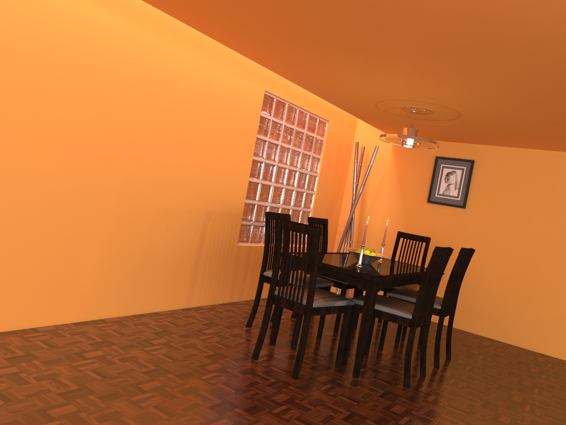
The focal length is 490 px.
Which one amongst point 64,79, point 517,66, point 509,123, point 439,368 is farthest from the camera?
point 509,123

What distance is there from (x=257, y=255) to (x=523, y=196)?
2392 millimetres

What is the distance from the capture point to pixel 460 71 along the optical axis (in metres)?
2.51

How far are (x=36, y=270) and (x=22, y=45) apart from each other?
1.12 m

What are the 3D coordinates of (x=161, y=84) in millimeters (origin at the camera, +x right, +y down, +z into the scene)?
(-752, -789, 3023)

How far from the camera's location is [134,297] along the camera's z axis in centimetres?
313

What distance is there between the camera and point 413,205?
4854 millimetres

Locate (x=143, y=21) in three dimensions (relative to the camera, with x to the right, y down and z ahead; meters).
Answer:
(-0.81, -1.11, 2.84)

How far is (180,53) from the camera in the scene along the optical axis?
10.2 feet

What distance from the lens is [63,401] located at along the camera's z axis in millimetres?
1881

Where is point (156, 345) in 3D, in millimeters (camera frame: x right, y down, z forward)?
(-690, 723, 2678)

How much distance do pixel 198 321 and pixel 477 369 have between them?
192 cm

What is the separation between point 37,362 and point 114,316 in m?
0.85

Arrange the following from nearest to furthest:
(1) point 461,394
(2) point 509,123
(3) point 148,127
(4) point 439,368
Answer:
1. (1) point 461,394
2. (3) point 148,127
3. (4) point 439,368
4. (2) point 509,123

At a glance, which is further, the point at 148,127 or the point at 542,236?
the point at 542,236

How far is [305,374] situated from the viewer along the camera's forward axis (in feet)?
8.64

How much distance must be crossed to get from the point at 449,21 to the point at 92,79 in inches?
71.8

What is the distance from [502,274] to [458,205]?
73 centimetres

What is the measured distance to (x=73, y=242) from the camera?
2.71 metres

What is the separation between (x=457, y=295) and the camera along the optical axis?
3.42 metres

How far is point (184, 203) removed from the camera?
3.36 metres

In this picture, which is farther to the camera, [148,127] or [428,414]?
[148,127]
